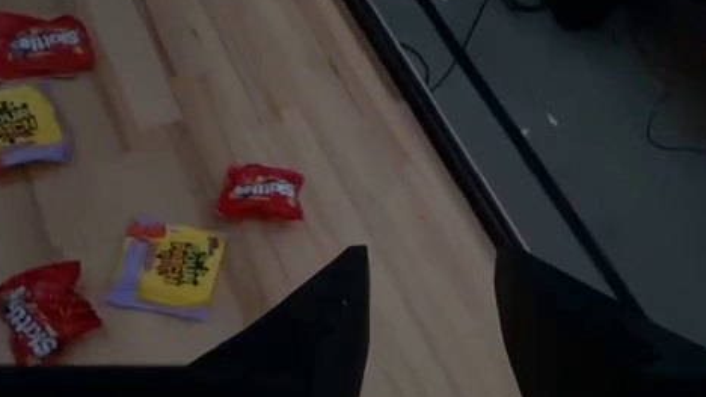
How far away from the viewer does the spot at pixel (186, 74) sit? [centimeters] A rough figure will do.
52 cm
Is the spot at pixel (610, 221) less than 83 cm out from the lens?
No
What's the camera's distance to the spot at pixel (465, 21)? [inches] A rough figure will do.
82 in
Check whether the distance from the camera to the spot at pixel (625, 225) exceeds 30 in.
Yes
